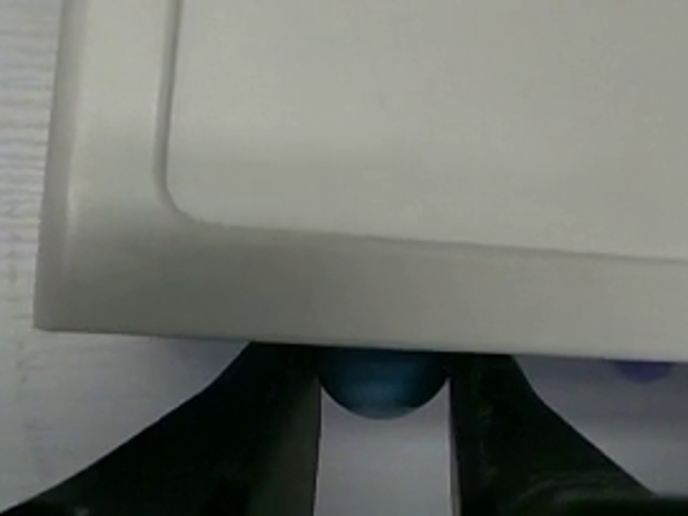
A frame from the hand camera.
| measured depth of the spot at x=529, y=46 (centimetres) | 9.8 |
| depth reading for the spot at x=140, y=279 (centimetres) | 9.2 |
| the spot at x=122, y=29 depth estimate (centimetres) | 9.3 |
| the spot at x=395, y=82 depth value (centimetres) | 9.6 |
| measured depth of the spot at x=46, y=18 (centimetres) | 24.8 |
| the spot at x=441, y=51 depth value (centimetres) | 9.7 |
| 3D dist the spot at x=122, y=29 to the spot at x=529, y=46 (centimetres) | 3.9 |
| point-to-point distance the spot at x=441, y=51–the spot at x=46, y=18 (centimetres) | 17.7 |
